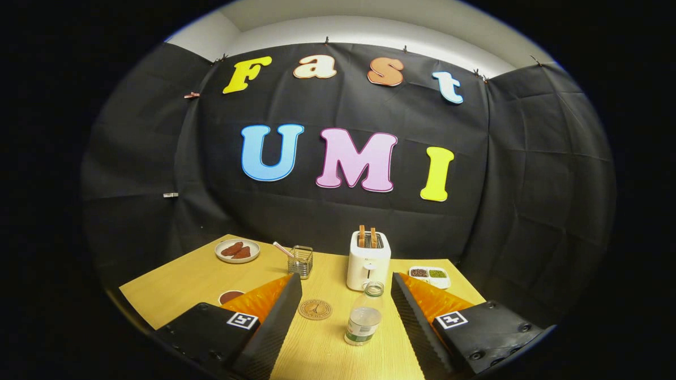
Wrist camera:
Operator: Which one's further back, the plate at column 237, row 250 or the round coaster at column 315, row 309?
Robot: the plate
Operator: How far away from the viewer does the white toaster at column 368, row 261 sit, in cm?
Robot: 46.2 centimeters
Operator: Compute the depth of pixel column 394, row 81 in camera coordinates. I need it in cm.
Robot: 84.1 centimeters
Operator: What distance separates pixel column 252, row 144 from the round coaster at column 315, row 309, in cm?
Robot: 83.4 centimeters
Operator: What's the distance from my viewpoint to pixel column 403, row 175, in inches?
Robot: 31.9 inches
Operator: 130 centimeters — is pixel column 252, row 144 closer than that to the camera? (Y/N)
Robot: Y
